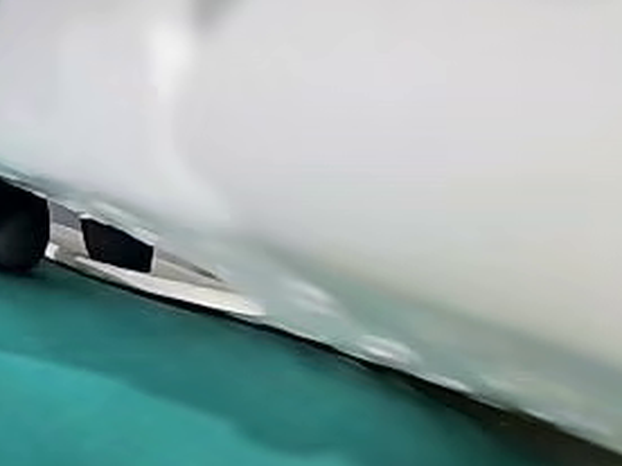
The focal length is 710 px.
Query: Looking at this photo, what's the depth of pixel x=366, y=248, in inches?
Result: 2.6 in
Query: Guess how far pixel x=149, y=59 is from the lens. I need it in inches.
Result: 2.5 in
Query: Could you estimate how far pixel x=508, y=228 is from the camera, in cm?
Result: 6.4 cm
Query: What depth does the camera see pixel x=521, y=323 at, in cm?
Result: 6.8 cm
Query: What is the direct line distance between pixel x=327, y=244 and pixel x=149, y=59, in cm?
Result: 2.4 cm
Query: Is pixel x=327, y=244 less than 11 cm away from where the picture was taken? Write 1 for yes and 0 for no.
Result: 1
